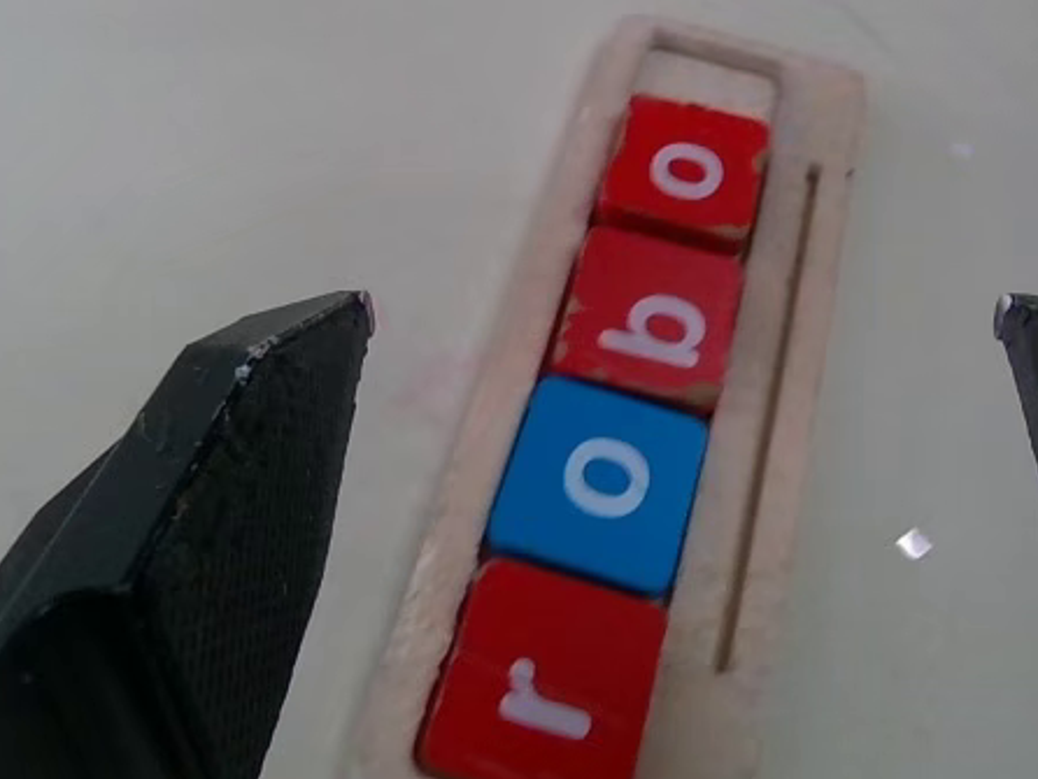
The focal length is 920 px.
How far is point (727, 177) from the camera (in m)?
0.188
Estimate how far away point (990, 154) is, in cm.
21.3
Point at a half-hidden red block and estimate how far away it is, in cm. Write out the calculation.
Location: (538, 710)
Opposite edges: (450, 660), (644, 720)
Size in the image = sqrt((644 - 450)**2 + (720 - 660)**2) = 203 px
Physical size ~ 3.0 cm
Depth = focal length * physical size / size in the image = 920 * 3.0 / 203 = 13.6 cm
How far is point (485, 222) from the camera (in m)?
0.191
